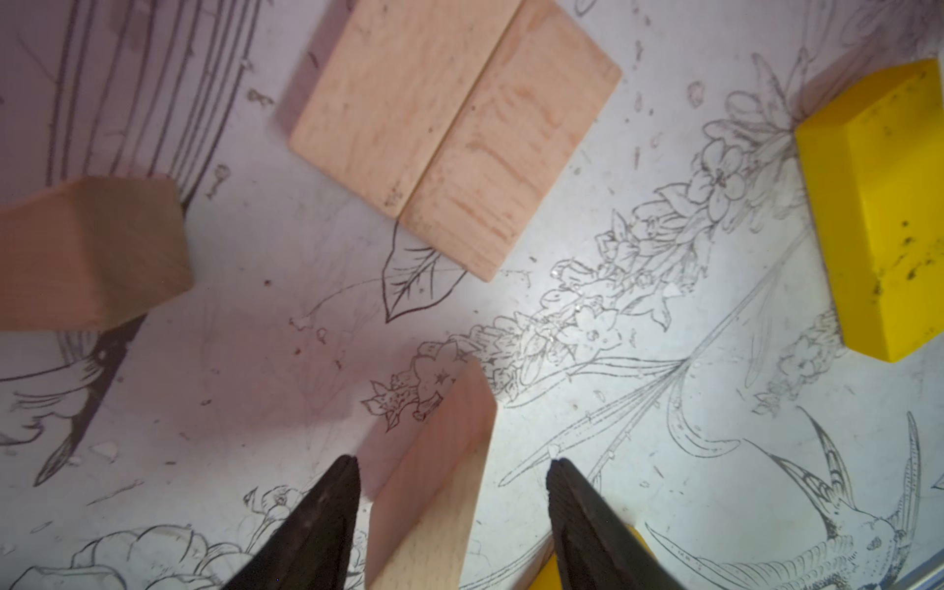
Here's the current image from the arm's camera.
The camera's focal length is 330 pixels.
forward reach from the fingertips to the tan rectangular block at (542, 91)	2.9 centimeters
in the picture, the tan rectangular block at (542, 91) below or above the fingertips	above
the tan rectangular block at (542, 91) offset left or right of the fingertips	2.1 centimeters to the right
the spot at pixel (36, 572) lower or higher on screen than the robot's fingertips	lower
